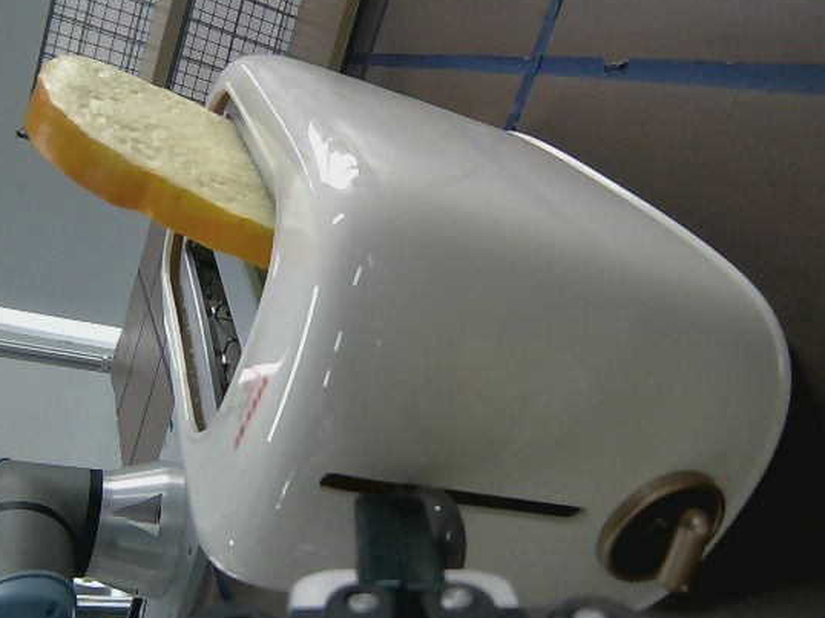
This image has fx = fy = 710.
The round knob at (655, 532) width?
about 27 mm
